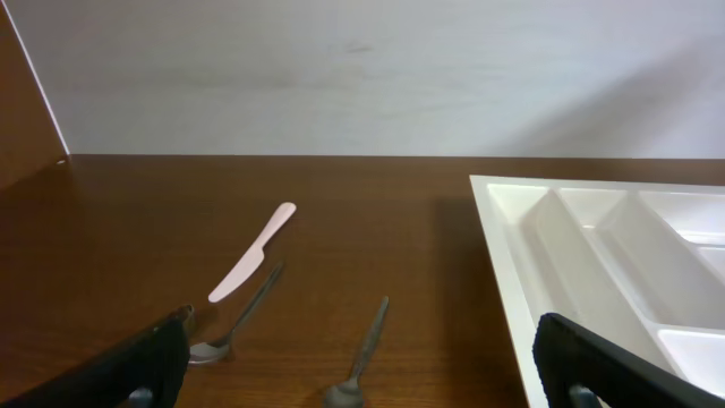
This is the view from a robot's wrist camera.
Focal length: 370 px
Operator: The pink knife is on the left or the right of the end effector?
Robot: left
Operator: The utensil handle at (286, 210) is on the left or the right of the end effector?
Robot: left
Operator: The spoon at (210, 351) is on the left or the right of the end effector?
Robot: left
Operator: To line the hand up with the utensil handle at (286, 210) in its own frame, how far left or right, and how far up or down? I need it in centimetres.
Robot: 9.7 cm left and 13.5 cm down
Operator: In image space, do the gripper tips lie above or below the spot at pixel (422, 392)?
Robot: above
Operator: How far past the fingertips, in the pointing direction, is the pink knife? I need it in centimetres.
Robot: 24.6 cm
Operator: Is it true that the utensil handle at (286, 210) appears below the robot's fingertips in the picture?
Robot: no
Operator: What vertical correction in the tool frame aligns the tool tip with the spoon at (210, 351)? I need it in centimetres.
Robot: 15.2 cm down
